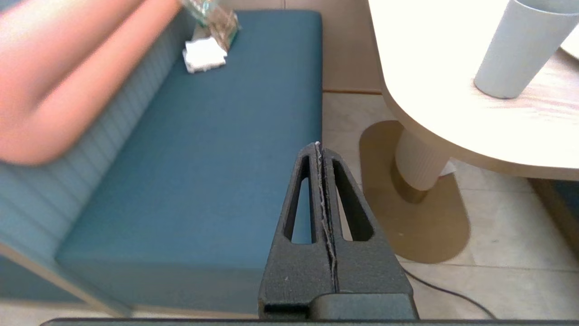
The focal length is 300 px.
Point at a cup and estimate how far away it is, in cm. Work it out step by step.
Location: (515, 49)
Endpoints: (500, 21), (547, 60)
Apparent span = √((547 - 500)² + (60 - 21)²) = 61 px
Real span ≈ 7.3 cm
Distance from the camera = focal length · real span / apparent span = 300 · 7.3 / 61 = 35.9 cm
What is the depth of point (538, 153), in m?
0.337
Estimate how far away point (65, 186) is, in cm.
65.6
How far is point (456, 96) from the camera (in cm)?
40.8
